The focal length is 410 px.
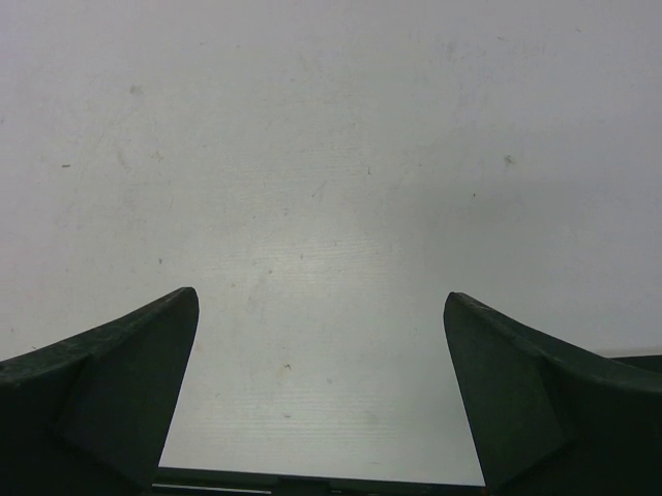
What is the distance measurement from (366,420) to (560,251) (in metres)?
0.253

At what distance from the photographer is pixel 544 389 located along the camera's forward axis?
82 mm

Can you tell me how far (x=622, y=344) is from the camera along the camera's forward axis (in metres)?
0.376

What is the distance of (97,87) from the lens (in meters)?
0.515

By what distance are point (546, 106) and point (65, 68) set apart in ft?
1.929

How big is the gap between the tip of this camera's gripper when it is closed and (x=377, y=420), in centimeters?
29.9

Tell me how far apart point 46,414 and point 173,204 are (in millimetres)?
432

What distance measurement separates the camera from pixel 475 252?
41.0cm

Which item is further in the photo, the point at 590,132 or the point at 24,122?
the point at 24,122

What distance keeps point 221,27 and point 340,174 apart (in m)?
0.246

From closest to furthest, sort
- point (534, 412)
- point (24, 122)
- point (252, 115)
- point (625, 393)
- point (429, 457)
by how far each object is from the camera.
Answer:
point (625, 393) < point (534, 412) < point (429, 457) < point (252, 115) < point (24, 122)

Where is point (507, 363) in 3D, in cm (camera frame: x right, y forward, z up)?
(4.3, 9.8, -2.8)

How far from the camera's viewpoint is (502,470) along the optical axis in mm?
102

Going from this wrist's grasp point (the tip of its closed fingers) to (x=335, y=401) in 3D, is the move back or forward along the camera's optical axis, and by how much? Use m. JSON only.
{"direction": "forward", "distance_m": 0.261}

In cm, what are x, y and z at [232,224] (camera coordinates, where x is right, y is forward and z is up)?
(-10.8, 45.7, 2.5)

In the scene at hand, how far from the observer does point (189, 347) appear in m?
0.142

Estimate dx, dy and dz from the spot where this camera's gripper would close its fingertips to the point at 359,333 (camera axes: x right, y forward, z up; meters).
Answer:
(0.034, 0.267, -0.070)

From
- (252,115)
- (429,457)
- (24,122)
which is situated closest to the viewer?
(429,457)

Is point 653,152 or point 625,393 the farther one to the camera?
point 653,152

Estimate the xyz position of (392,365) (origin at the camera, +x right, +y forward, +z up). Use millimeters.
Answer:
(64, 407, -119)

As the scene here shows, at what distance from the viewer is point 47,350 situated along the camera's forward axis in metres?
0.085

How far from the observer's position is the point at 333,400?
16.17 inches

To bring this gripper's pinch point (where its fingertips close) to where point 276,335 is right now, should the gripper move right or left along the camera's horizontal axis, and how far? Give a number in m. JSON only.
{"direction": "left", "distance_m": 0.052}

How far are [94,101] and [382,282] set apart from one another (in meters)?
0.426

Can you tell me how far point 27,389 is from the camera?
6.4 centimetres

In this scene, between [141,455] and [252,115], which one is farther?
[252,115]

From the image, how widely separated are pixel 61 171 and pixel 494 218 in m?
0.516
